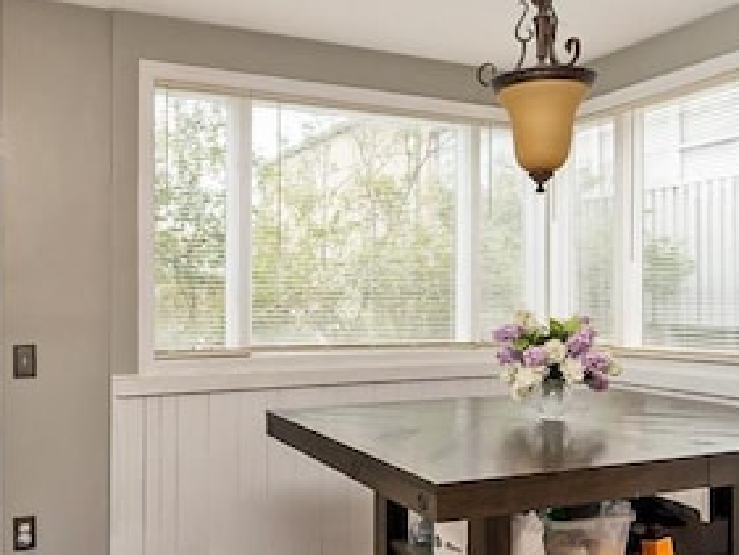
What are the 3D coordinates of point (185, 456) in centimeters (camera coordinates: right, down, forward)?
(-79, 77, 308)

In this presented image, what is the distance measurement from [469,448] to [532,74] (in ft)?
3.42

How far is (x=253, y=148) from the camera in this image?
3.35 meters

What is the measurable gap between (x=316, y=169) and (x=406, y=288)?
0.74 meters

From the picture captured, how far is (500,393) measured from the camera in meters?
3.74

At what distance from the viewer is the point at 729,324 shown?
323 centimetres

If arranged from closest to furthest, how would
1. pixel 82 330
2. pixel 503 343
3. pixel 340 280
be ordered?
pixel 503 343 → pixel 82 330 → pixel 340 280

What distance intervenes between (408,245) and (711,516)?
1.94 meters

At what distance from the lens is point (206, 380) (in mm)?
3126

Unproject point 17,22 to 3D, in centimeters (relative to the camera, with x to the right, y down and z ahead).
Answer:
(-139, -99, 289)

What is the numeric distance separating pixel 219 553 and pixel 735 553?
1982 millimetres

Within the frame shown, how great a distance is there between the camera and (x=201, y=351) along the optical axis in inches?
125

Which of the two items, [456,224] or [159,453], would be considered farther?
[456,224]

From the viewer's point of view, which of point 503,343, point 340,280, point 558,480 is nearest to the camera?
point 558,480

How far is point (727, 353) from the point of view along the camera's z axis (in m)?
3.20

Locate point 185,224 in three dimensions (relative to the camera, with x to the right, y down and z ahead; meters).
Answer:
(-0.80, -0.22, 3.18)

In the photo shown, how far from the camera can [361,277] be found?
3.64 metres

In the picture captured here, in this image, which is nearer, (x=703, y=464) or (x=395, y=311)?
(x=703, y=464)

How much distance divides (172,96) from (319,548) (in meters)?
2.12

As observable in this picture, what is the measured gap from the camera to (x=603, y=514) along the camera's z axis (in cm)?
206

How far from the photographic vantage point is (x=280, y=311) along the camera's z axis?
3408 millimetres

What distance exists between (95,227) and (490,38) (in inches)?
76.6
